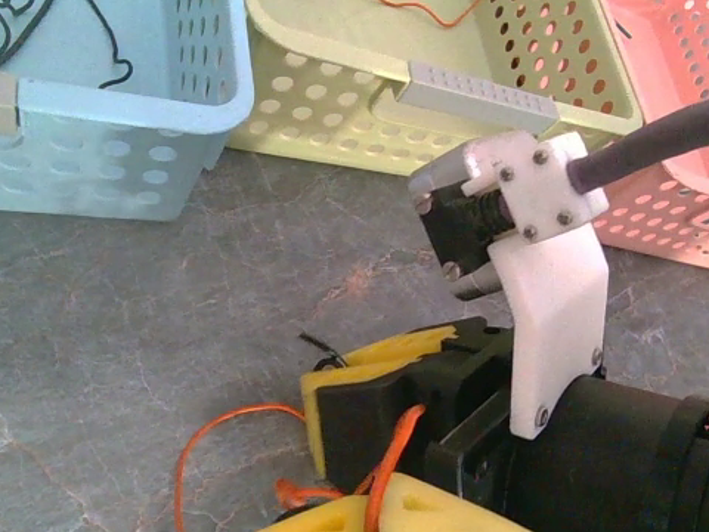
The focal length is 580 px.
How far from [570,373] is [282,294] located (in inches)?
5.33

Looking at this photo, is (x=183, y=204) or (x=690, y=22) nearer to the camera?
(x=183, y=204)

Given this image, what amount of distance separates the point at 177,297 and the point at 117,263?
2.7 cm

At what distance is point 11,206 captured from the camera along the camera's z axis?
0.21m

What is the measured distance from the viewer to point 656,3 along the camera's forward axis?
1.740ft

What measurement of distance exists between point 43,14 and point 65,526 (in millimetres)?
214

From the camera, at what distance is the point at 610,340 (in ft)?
1.11

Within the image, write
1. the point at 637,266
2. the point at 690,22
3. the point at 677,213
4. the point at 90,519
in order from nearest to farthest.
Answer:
the point at 90,519
the point at 677,213
the point at 637,266
the point at 690,22

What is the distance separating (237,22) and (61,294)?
11.7 cm

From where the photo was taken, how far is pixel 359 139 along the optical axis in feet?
0.92

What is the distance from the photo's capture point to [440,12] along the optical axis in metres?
0.40

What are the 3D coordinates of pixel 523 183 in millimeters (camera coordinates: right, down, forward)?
(40, -19, 136)

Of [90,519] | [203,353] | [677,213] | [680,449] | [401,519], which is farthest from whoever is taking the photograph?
[677,213]

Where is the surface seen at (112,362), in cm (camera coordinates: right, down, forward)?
(-8.9, 3.6, 21.5)

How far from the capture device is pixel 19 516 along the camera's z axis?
182 mm

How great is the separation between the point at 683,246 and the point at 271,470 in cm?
30.7

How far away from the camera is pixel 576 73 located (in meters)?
0.33

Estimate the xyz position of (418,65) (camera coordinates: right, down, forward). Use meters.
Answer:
(0.026, -0.079, 0.233)

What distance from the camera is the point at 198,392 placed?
223 mm

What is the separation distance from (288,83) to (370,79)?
0.03 meters

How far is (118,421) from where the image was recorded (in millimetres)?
206

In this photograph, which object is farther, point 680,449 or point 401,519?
point 680,449
